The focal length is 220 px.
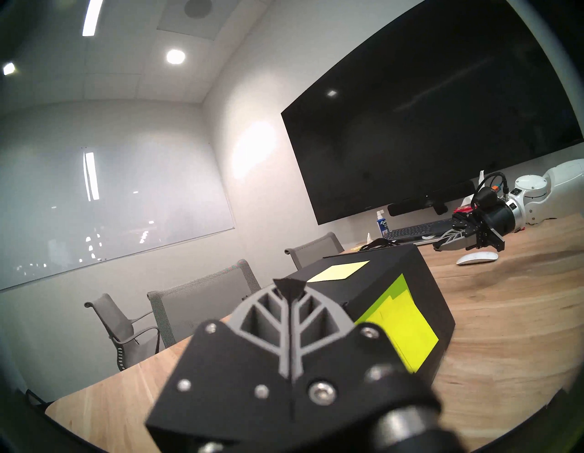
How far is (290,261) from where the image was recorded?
7.291 feet

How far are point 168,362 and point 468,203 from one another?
112.3cm

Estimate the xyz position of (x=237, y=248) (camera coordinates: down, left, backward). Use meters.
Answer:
(0.311, 0.668, -2.788)

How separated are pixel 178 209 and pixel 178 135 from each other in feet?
3.17

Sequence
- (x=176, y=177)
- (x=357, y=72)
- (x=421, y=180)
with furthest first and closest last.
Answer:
(x=176, y=177) → (x=357, y=72) → (x=421, y=180)

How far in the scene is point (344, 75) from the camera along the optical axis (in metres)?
1.29

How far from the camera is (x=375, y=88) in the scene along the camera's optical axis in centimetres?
118.1

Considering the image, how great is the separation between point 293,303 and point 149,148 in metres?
2.92

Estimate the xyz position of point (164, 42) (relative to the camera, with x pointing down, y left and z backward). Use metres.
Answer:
(-1.725, 1.201, -1.742)

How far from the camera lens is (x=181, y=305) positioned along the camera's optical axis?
0.82 metres

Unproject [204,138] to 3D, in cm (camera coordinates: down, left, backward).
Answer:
(-114.5, 114.1, -284.6)

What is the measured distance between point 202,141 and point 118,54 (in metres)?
1.38

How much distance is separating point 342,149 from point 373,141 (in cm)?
21.5

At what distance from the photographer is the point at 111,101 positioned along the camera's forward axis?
214.1cm

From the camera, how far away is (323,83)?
55.39 inches

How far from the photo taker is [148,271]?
2.09 metres

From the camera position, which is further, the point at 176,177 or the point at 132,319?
the point at 176,177

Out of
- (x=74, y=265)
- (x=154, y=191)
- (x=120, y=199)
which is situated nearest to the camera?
(x=74, y=265)

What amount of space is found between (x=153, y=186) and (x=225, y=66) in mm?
1596

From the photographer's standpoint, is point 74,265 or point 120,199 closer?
point 74,265

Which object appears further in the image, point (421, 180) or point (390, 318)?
point (421, 180)

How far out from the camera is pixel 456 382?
22.0 cm

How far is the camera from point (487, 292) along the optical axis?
1.253 feet
